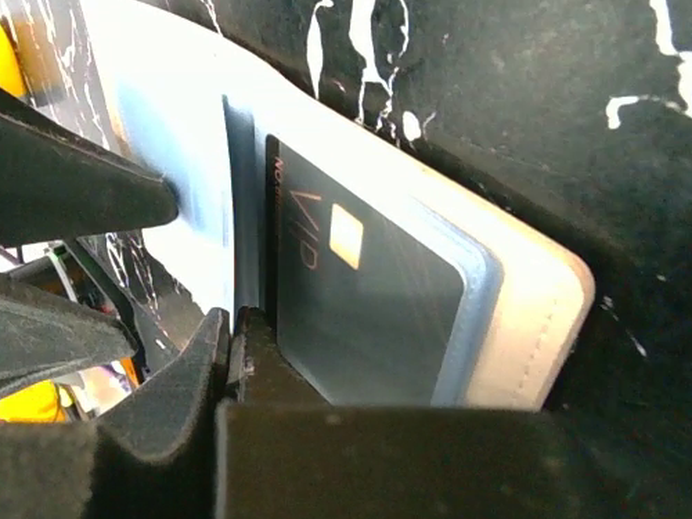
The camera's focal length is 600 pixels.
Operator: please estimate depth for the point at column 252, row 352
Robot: The depth is 0.106 m.
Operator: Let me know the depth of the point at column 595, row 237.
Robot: Maybe 0.084 m.
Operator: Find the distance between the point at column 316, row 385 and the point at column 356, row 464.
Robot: Roughly 0.120 m.
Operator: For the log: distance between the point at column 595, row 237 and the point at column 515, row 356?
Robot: Close to 0.022 m.
